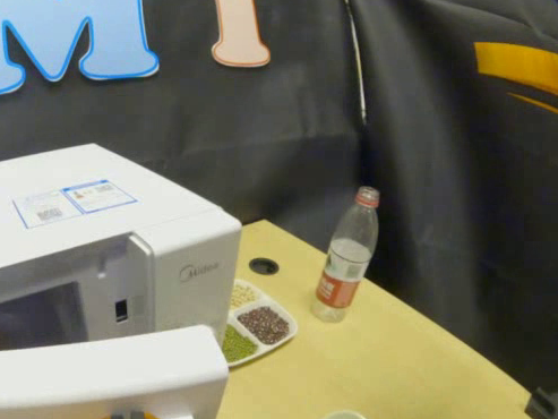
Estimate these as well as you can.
- Which object has the greater depth, the pale wooden desk near [397, 375] or the surface at [89, 167]?
= pale wooden desk near [397, 375]
- What's the camera's distance to the surface at [195, 387] (inches)? Number only.
= 4.7
- distance the red label near [337, 291] and the surface at [231, 241]
(in inches) Number only.
= 13.0
- The surface at [178, 199] is how far from the camera (inches)? Number only.
= 11.2
- How far into the scene is the red label near [337, 291], counting from the camera (inches)? Number only.
= 21.5
- The surface at [378, 386] is further than the surface at [2, 399] by how much (inches)? Number only.
= 15.1
